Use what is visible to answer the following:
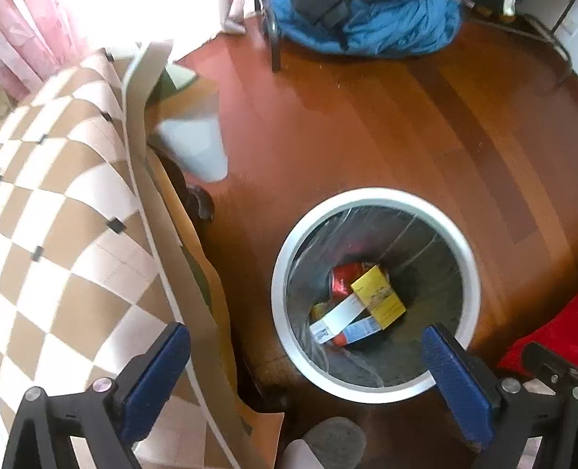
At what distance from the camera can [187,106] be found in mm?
393

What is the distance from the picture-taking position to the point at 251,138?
0.668 metres

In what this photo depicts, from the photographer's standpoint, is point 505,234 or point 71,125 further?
point 505,234

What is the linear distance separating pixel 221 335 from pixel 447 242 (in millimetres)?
291

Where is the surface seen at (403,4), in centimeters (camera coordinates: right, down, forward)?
(29.8, -62.9, 54.3)

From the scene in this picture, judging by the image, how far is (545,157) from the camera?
62.0 cm

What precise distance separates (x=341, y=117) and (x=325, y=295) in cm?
44.2

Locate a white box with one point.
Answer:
(340, 317)

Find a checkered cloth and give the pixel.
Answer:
[46, 214]

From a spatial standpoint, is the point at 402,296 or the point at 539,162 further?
the point at 539,162

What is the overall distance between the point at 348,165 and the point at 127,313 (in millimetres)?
573

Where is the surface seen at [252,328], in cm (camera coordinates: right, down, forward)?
(-7.4, 18.7, 54.8)

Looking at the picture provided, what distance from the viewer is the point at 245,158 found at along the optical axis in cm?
65.2

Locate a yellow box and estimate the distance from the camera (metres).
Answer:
(378, 295), 0.448 metres

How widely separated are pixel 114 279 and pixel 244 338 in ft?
1.395

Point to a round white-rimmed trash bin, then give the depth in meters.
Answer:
(298, 354), 0.277 meters

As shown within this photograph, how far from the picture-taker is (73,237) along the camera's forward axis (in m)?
0.154

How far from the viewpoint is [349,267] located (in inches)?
19.67

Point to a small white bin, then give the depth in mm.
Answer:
(195,145), 489 mm

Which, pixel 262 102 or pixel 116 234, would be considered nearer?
pixel 116 234

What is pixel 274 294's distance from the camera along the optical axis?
29.5 centimetres

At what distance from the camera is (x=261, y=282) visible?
572 mm
